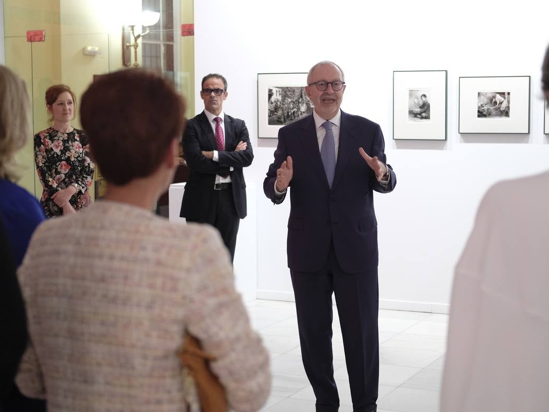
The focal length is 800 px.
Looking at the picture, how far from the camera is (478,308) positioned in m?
2.03

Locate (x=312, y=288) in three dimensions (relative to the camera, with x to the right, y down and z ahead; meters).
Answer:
(0.23, 0.50, 4.84)

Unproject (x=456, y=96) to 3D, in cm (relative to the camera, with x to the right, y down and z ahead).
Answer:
(184, -110, 803)

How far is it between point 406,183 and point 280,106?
1.62 m

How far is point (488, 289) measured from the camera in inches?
78.9

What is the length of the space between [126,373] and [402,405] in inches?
151

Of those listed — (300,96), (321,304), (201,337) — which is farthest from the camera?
(300,96)

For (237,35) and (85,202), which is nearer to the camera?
(85,202)

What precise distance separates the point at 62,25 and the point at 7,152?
754 centimetres

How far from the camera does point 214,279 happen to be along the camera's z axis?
5.84 feet

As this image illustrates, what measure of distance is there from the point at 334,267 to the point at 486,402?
280 cm

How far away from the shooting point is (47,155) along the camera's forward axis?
692cm

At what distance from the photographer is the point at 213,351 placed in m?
1.78

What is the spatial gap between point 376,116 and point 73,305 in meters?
6.76

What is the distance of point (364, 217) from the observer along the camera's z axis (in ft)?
15.8

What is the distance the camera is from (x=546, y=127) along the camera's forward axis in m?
7.69

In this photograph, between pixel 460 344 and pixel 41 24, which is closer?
pixel 460 344

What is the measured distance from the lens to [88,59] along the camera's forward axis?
9.48 meters

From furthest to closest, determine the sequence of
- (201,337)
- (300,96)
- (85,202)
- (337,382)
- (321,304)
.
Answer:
(300,96), (85,202), (337,382), (321,304), (201,337)

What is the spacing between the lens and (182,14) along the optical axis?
1002 centimetres

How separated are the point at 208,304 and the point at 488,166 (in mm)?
6620

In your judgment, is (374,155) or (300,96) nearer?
(374,155)

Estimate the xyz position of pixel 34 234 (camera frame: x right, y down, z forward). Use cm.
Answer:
(-60, 7, 200)
